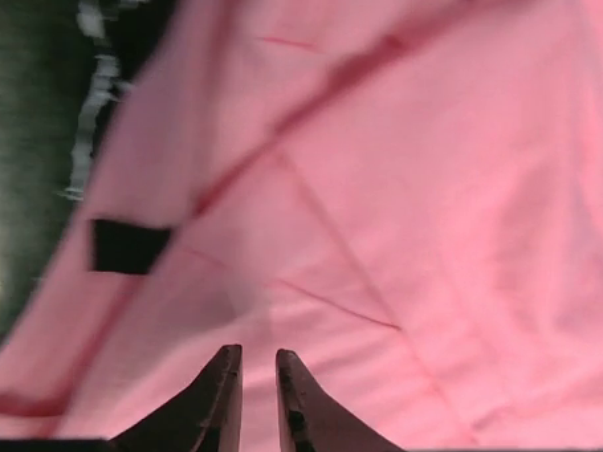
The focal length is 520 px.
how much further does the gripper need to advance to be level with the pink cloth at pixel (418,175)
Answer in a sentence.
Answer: For the fingertips to be even with the pink cloth at pixel (418,175), the arm must advance 0.040 m.
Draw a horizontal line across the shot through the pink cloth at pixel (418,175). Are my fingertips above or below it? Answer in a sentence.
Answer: In the shot, the fingertips are below the pink cloth at pixel (418,175).
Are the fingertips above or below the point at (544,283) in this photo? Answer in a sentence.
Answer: In the photo, the fingertips are below the point at (544,283).
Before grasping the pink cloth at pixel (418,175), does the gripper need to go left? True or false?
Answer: False.
